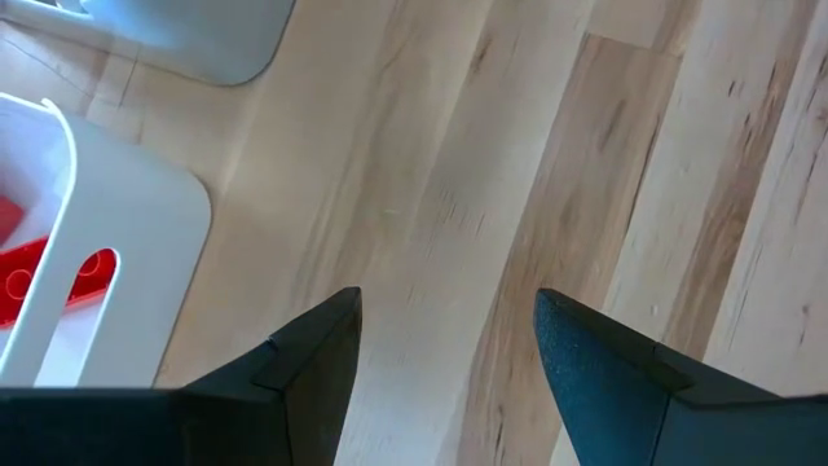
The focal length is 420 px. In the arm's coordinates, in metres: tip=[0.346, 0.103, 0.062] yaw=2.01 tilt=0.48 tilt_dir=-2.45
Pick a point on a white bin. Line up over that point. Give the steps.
White bin: at (105, 198)
Going straight down, the gripper lands at: (463, 300)
Offset right in the picture ≈ -0.108 m
Offset up in the picture ≈ 0.033 m
Picture right, in the arm's axes = (cos(yaw), sin(yaw)) = (cos(2.01), sin(2.01)) = (-0.425, 0.905)
Picture up, in the arm's axes = (-sin(yaw), cos(yaw)) = (-0.905, -0.425)
Move = offset right × picture right + offset up × picture up = -0.108 × (-0.425, 0.905) + 0.033 × (-0.905, -0.425) = (0.016, -0.112) m
New position = tip + move = (0.346, 0.103) + (0.016, -0.112) = (0.362, -0.009) m
Distance to move = √(0.016² + (-0.112)²) = 0.113 m
Lined up before the move (within 0.02 m)? 0.113 ≥ 0.02, so no
